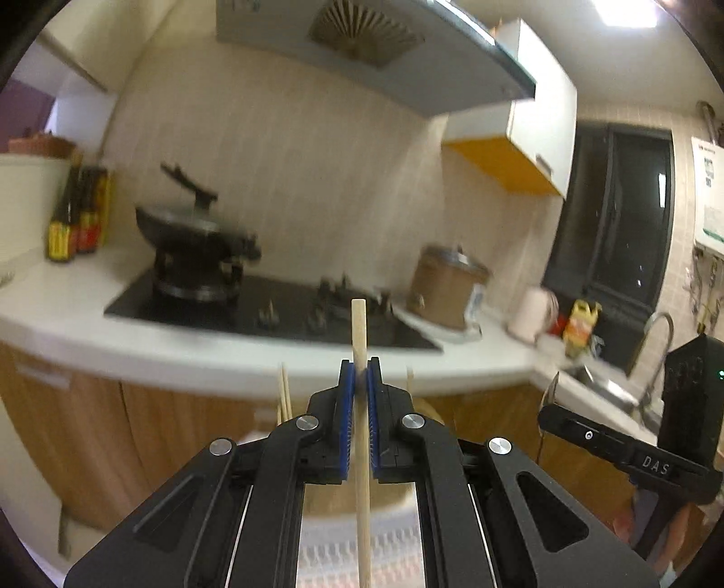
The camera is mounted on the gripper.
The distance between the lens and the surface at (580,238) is 47.7 inches.
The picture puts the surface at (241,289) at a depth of 25.1 inches.
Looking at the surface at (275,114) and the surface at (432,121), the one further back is the surface at (432,121).
